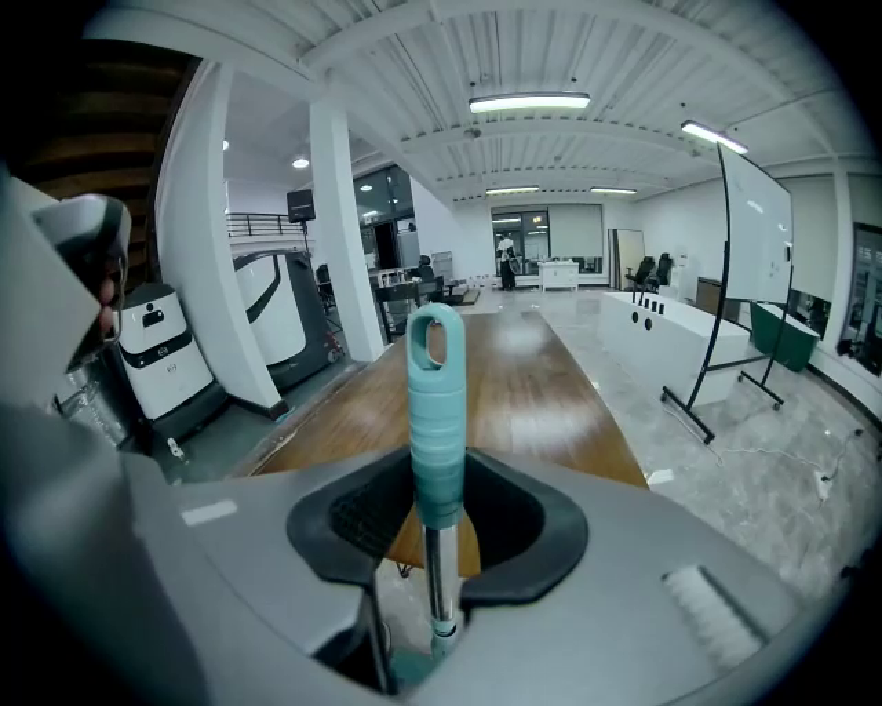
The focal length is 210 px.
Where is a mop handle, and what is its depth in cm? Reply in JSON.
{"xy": [436, 386], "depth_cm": 8.4}
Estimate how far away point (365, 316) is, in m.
1.67
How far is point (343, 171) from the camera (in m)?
1.27
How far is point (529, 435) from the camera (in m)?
0.31
